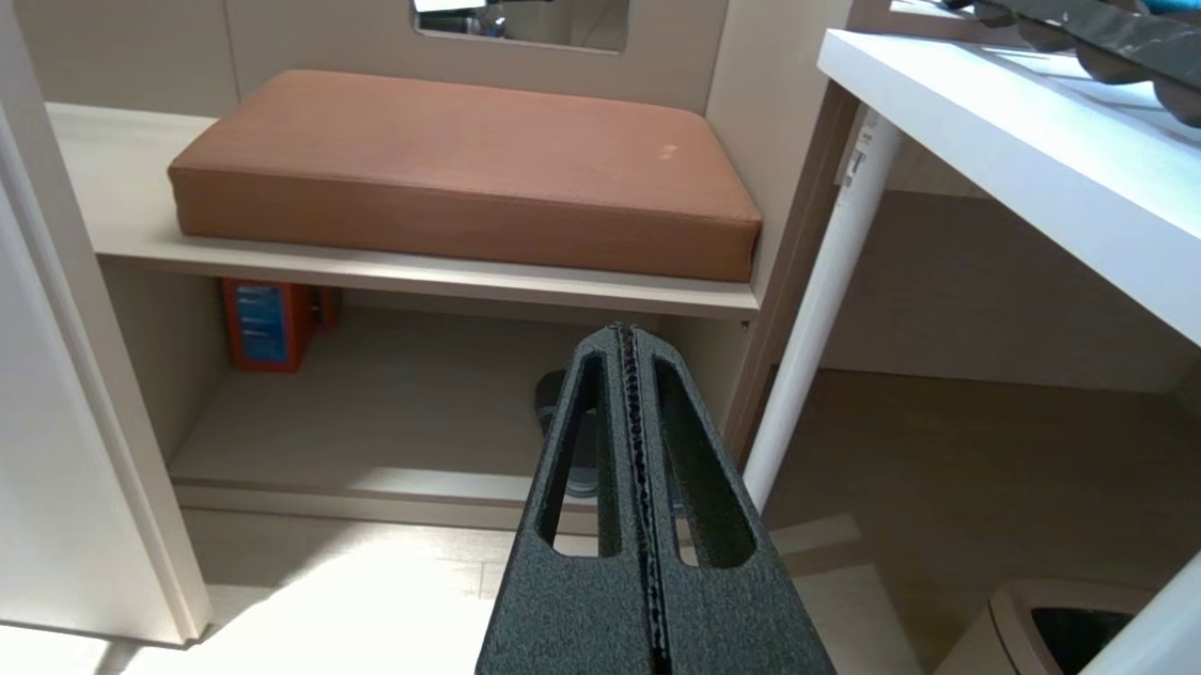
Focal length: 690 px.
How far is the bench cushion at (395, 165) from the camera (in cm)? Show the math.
Actual span ≈ 66.1 cm
Opposite edges: (188, 147), (749, 196)
Span in pixels = √((749 − 188)² + (196 − 147)²) = 563 px
Depth = focal length × actual span ÷ span in pixels = 690 × 66.1 ÷ 563 = 81.0 cm
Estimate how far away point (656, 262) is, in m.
0.827
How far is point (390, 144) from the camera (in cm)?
85.2
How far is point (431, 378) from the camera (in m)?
1.211
